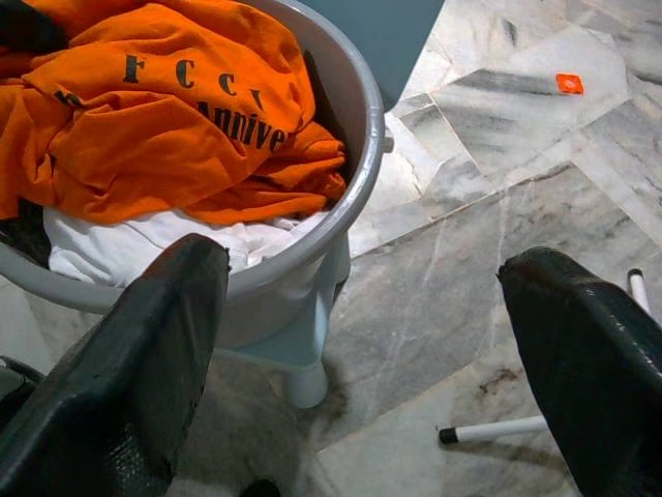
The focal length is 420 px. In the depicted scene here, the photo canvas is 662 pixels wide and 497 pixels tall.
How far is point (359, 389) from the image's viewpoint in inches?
31.14

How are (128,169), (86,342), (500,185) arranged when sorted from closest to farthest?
(86,342)
(128,169)
(500,185)

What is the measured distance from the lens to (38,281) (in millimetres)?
270

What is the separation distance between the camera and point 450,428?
0.77 m

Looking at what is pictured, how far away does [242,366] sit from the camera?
0.80 metres

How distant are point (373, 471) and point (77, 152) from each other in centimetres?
69.3

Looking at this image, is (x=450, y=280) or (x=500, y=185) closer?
(x=450, y=280)

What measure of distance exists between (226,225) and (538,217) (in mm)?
865

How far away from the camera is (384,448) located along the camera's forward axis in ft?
2.46

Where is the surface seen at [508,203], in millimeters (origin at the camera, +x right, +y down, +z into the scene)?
(412, -109, 981)

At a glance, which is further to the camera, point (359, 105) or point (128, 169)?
point (359, 105)

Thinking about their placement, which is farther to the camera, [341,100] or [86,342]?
[341,100]

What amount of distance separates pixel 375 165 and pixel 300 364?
33.5 centimetres

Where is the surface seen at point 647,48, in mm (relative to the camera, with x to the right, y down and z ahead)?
(901, -581, 1196)

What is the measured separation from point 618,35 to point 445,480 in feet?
4.27

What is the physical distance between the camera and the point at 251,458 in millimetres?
735

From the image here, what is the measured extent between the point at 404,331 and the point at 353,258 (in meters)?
0.19

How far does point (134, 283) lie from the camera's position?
7.4cm

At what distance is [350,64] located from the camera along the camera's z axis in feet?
1.20

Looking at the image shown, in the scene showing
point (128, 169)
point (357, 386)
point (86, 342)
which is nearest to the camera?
point (86, 342)

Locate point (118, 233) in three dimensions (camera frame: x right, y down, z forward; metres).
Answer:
(-0.147, -0.011, 0.284)

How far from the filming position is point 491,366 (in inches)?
32.49

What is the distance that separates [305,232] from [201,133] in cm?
10.6
